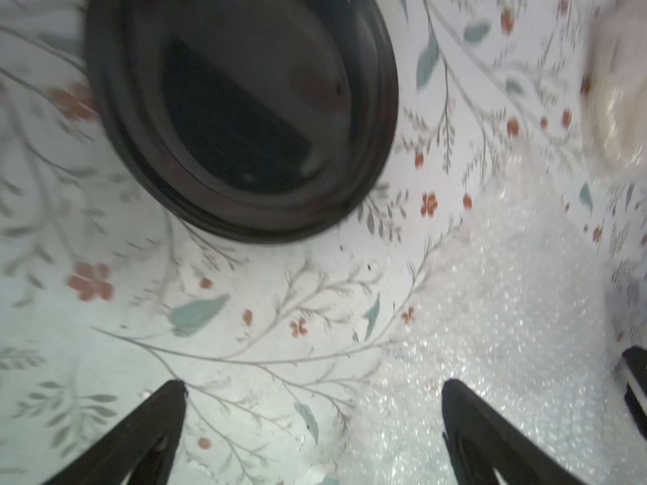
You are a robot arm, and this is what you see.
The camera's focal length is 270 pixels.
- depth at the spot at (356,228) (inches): 7
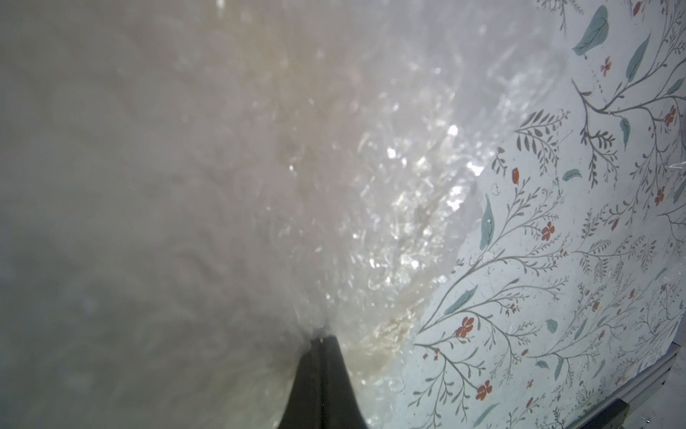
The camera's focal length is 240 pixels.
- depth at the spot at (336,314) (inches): 4
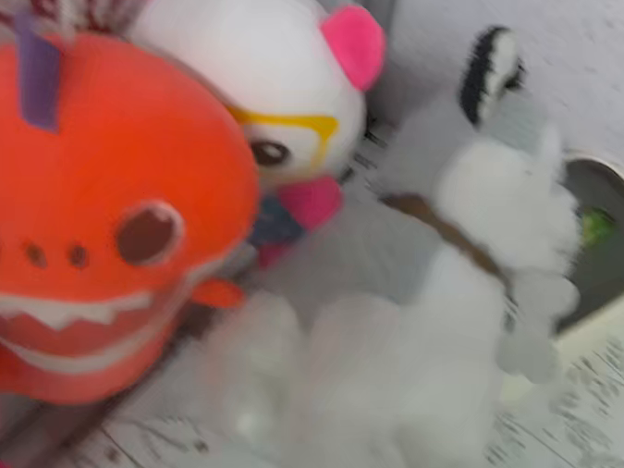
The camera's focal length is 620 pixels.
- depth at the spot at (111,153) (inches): 9
